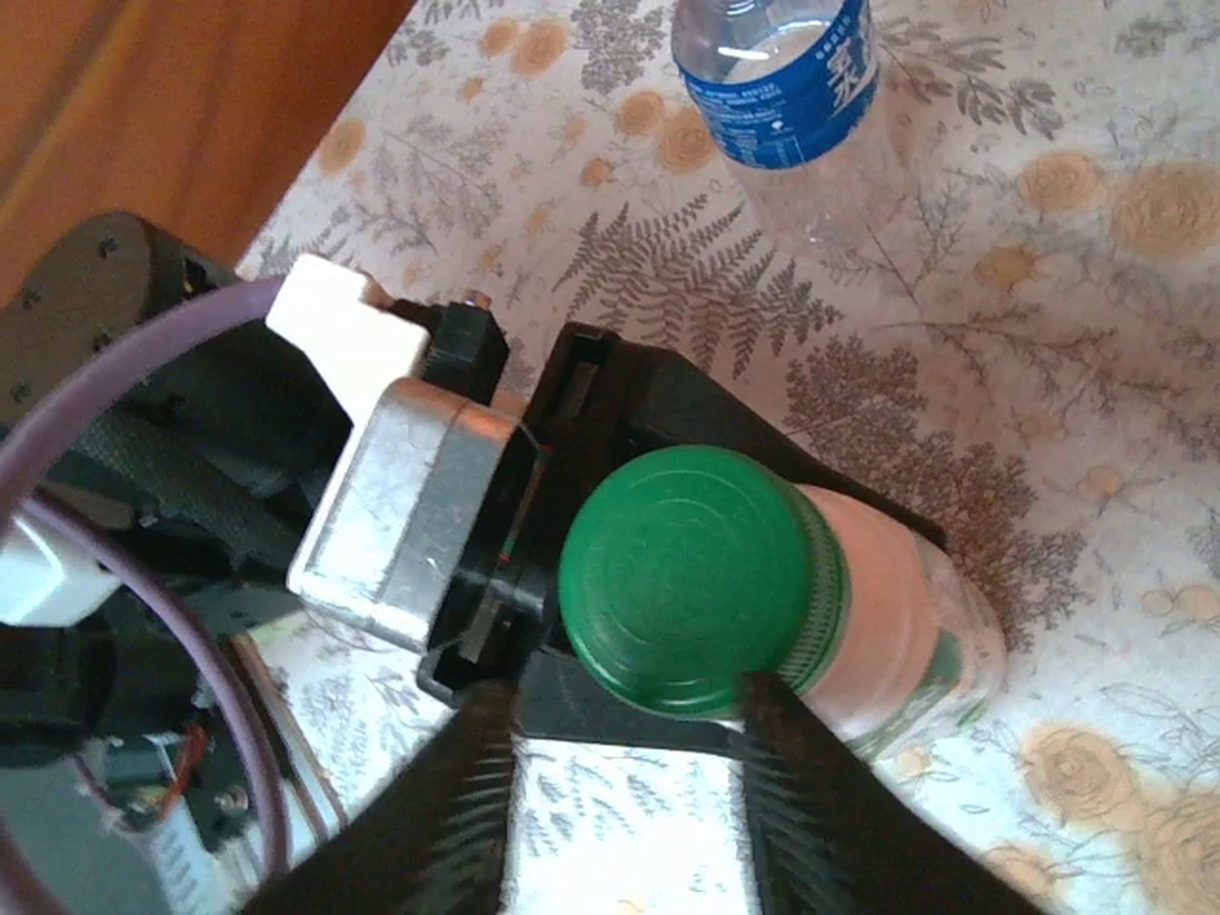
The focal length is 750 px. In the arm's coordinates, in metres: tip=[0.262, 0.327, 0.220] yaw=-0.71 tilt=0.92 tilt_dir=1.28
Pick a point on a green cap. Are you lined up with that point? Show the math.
Green cap: at (696, 582)
Where the gripper would land, going straight down: (647, 713)
Gap right in the image ≈ 0.008 m
Gap up in the image ≈ 0.016 m
Image right, in the arm's axes = (cos(yaw), sin(yaw)) = (cos(-0.71), sin(-0.71)) = (0.758, -0.652)
Image up, in the arm's axes = (-sin(yaw), cos(yaw)) = (0.652, 0.758)
Move = gap right × image right + gap up × image up = 0.008 × (0.758, -0.652) + 0.016 × (0.652, 0.758) = (0.016, 0.007) m
Target = tip + move = (0.262, 0.327) + (0.016, 0.007) = (0.278, 0.334) m
Length of the move = √(0.016² + 0.007²) = 0.017 m
Lined up (within 0.02 m)? 0.017 < 0.02, so yes
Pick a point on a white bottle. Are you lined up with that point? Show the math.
White bottle: at (906, 630)
Where the gripper would land, going straight down: (647, 713)
Gap right in the image ≈ 0.029 m
Gap up in the image ≈ 0.013 m
Image right, in the arm's axes = (cos(yaw), sin(yaw)) = (cos(-0.71), sin(-0.71)) = (0.758, -0.652)
Image up, in the arm's axes = (-sin(yaw), cos(yaw)) = (0.652, 0.758)
Move = gap right × image right + gap up × image up = 0.029 × (0.758, -0.652) + 0.013 × (0.652, 0.758) = (0.030, -0.009) m
Target = tip + move = (0.262, 0.327) + (0.030, -0.009) = (0.292, 0.318) m
Length of the move = √(0.030² + (-0.009)²) = 0.031 m
Lined up (within 0.02 m)? 0.031 ≥ 0.02, so no
